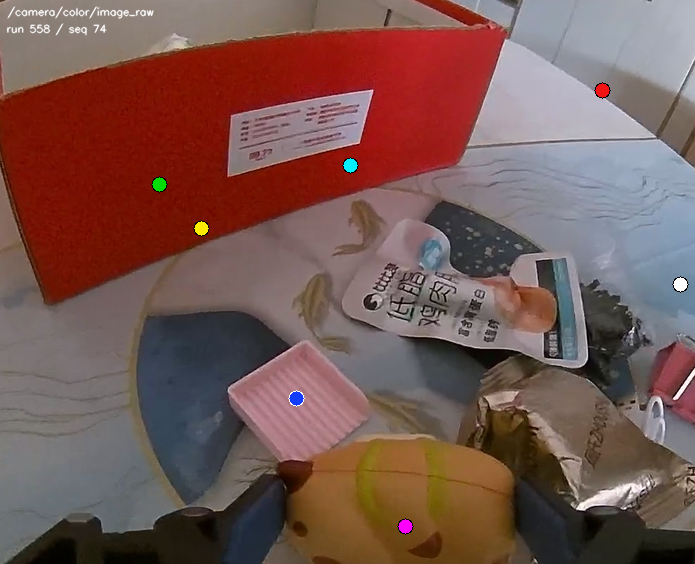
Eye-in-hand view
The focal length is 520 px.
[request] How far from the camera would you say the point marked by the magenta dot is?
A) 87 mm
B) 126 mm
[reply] B
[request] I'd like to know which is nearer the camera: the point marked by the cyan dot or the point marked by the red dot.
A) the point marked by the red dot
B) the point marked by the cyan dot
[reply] B
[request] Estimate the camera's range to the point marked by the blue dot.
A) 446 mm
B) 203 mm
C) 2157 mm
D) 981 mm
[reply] B
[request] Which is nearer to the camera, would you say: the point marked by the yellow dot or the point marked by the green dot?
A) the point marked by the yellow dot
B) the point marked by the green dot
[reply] B
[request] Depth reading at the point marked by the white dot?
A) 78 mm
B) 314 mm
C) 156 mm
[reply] B
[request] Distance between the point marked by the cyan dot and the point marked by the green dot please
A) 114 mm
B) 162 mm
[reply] A
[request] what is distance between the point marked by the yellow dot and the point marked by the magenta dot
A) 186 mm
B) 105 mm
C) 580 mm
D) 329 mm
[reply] A
